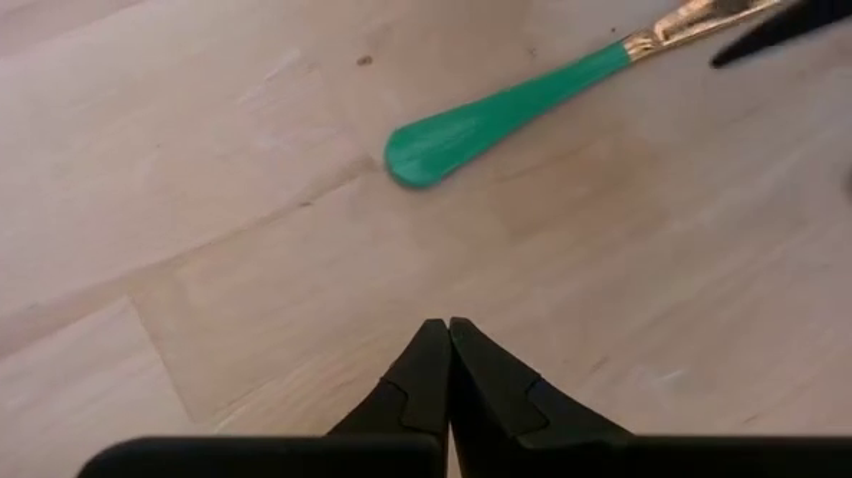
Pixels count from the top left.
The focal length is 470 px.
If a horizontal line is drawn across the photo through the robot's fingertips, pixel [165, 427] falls below it.
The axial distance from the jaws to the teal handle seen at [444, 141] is 63 millimeters.
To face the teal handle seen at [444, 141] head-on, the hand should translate 5 millimeters right and 40 millimeters up.
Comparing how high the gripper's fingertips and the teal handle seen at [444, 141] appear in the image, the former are lower.
